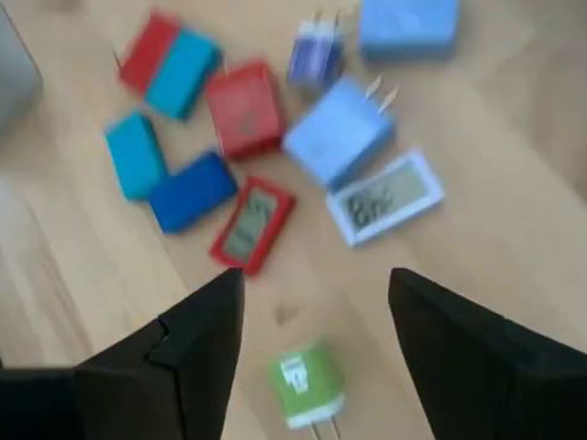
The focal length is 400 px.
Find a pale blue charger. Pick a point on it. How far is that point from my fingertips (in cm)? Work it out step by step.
Where the fingertips would meet: at (324, 284), depth ~ 10.9 cm
Pale blue charger: at (405, 26), depth ~ 23.3 cm
Ahead = object depth - fingertip depth = 23.3 - 10.9 = 12.4 cm
Right of the fingertips ~ 6.0 cm
Down from the fingertips ~ -13.1 cm
Total distance = sqrt(ahead**2 + right**2 + down**2) = sqrt(12.4**2 + 6.0**2 + (-13.1)**2) = 19.0 cm
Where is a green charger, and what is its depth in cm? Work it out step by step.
Pixel: (305, 373)
Edges: (281, 406), (342, 384)
Size in pixels = sqrt((342 - 281)**2 + (406 - 384)**2) = 65 px
True size ~ 3.7 cm
Distance from the camera = focal length * true size / size in pixels = 400 * 3.7 / 65 = 22.8 cm
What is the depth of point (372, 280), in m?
0.244
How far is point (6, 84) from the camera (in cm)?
33.2
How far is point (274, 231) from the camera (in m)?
0.256
